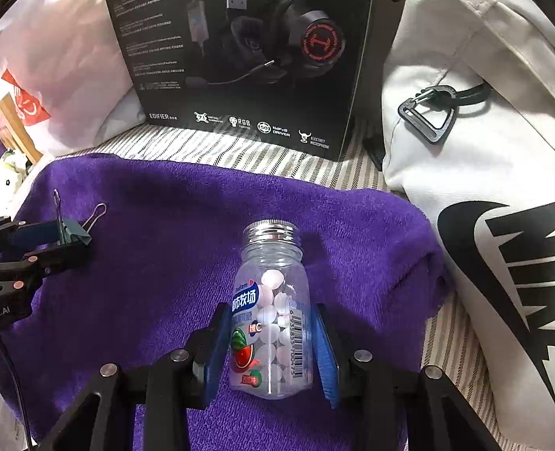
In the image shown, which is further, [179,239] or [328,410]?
[179,239]

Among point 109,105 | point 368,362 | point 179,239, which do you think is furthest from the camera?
point 109,105

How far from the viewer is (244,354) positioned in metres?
0.083

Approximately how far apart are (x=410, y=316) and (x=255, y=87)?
17.9cm

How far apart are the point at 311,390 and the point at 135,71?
0.289 m

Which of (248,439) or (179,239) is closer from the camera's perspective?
(248,439)

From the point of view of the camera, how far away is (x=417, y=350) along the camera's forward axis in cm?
8.5

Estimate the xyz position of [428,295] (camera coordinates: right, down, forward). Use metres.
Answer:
(0.075, 0.032, 0.098)

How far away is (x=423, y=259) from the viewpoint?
0.103m

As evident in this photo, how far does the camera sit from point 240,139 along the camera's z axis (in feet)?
0.689

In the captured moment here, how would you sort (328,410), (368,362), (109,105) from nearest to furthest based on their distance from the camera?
(368,362) → (328,410) → (109,105)

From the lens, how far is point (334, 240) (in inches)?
5.28

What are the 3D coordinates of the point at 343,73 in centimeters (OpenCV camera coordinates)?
(4.2, -9.9, 12.9)

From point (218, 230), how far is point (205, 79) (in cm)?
12.6

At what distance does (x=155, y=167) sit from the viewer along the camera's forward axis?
143 millimetres

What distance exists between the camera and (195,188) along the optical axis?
142 millimetres

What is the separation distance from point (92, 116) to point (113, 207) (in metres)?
0.129

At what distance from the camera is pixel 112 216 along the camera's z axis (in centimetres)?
15.9

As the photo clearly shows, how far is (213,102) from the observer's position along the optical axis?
0.185 metres

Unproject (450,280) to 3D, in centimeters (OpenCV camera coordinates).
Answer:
(11.3, 3.3, 12.4)

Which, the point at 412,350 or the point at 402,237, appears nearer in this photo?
the point at 412,350

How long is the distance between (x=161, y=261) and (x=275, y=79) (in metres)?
0.147

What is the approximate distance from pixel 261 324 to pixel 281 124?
0.507 ft
